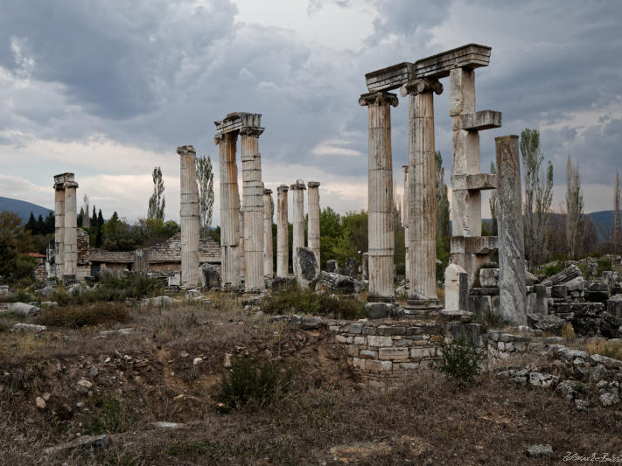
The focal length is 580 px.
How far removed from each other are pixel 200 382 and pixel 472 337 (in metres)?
5.42

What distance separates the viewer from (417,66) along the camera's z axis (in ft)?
52.0

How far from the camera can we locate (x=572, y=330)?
12.1 meters

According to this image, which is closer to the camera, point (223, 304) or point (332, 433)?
point (332, 433)

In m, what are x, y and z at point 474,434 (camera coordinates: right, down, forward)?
(1.94, 2.39, 6.82)

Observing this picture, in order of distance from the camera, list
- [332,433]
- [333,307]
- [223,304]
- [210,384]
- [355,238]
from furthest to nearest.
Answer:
[355,238] → [223,304] → [333,307] → [210,384] → [332,433]

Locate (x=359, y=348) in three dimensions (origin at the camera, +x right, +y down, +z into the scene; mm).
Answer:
(1068, 2516, 12594)

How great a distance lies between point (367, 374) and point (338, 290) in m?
9.48

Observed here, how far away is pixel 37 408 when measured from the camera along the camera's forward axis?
8998 millimetres

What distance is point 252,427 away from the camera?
7.78 m

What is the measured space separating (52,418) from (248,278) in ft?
44.1

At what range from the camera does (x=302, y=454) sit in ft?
21.5

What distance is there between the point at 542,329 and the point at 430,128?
21.1 feet

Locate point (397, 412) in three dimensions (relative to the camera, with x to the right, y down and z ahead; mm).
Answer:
(1200, 2484, 7997)

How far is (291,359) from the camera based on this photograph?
39.2ft

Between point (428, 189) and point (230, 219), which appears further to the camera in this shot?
point (230, 219)

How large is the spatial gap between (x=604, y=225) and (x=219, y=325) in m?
64.5

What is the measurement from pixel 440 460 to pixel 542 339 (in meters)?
5.18

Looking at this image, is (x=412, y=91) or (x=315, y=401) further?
(x=412, y=91)

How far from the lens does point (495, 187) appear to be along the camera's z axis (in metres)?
14.0

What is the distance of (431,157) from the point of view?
15.9m

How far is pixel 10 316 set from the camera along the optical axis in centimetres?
1511

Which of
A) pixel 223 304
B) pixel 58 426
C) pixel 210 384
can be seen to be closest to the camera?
pixel 58 426
